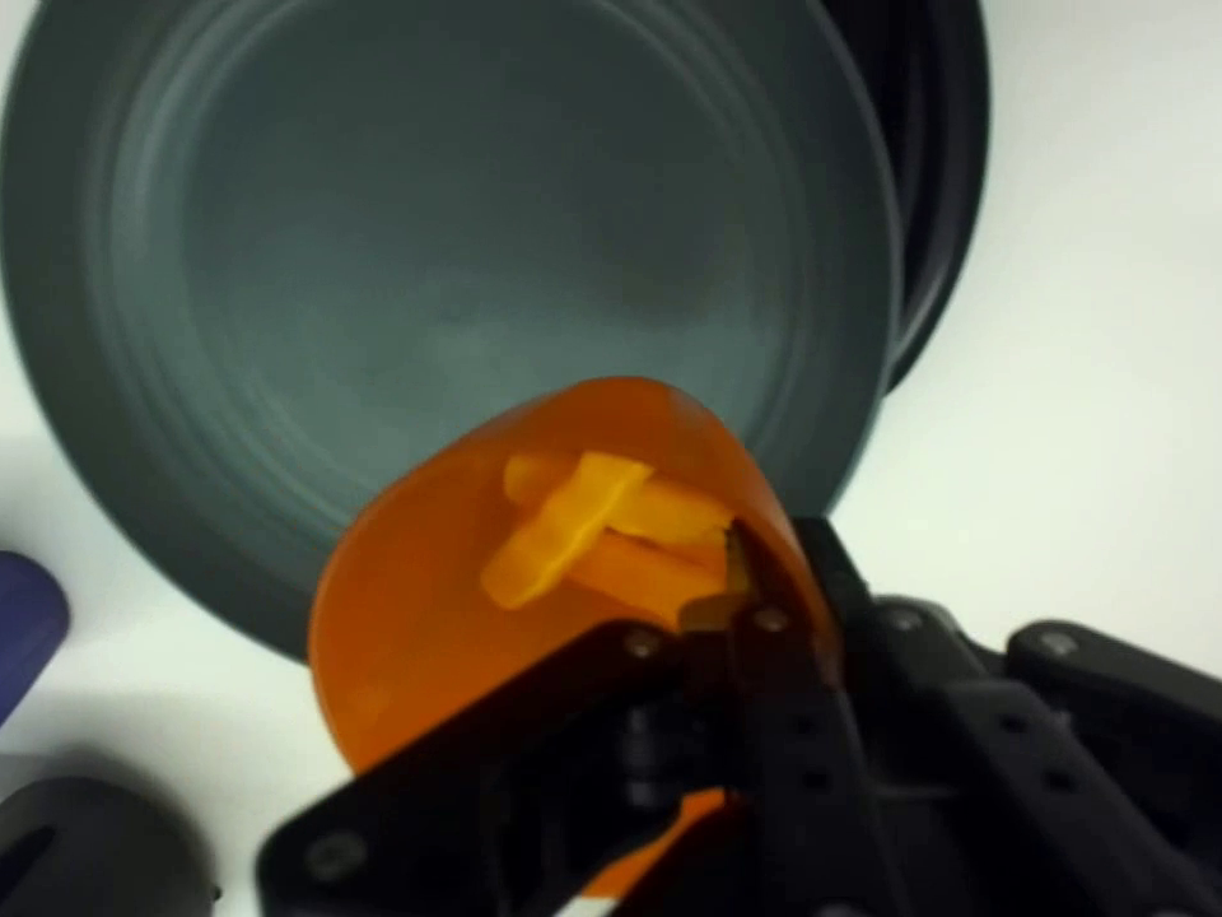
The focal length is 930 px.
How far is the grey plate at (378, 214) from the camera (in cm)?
27.1
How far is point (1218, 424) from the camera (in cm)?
30.7
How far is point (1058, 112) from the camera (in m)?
0.283
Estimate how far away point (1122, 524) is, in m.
0.323
